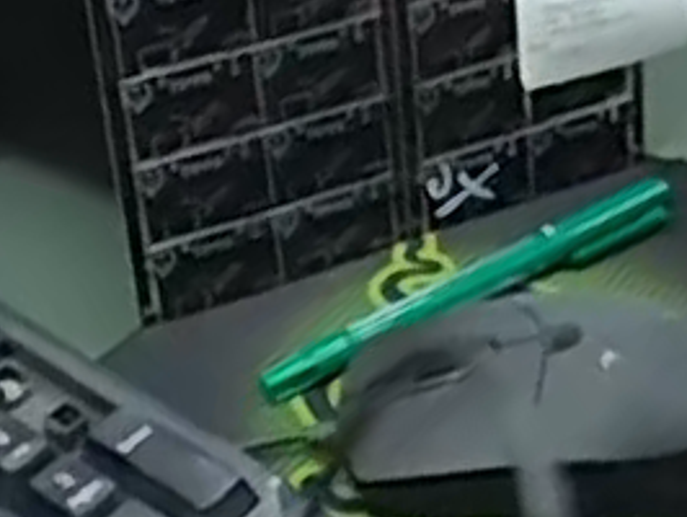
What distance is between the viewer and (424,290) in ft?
1.443

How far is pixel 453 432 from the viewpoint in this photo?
0.360 metres

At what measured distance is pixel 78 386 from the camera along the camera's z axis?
373mm

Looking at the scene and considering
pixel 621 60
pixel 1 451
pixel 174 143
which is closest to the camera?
pixel 1 451

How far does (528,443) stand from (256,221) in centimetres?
11.3

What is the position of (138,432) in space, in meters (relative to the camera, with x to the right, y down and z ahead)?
(-0.045, 0.038, 0.350)

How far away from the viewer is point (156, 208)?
1.361ft

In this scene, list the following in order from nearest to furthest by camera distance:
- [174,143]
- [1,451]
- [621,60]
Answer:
[1,451]
[174,143]
[621,60]

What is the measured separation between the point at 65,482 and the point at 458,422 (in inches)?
3.48

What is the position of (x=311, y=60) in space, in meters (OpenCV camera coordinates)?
(-0.009, -0.052, 0.419)

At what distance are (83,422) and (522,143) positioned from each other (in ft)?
0.550

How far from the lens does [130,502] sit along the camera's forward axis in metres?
0.336

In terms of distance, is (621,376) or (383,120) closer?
(621,376)

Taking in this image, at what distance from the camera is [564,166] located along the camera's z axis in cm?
47.5

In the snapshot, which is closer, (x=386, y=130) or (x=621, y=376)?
(x=621, y=376)

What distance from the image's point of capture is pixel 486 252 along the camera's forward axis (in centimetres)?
45.3

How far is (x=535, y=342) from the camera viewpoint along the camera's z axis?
37.1 centimetres

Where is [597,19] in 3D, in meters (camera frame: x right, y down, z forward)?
(0.073, -0.068, 0.453)

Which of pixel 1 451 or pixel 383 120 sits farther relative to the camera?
pixel 383 120

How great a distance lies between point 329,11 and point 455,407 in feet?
0.377

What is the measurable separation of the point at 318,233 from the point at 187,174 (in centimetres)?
4.9

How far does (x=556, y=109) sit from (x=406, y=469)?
0.148 m

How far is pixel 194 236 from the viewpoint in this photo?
42.3 cm
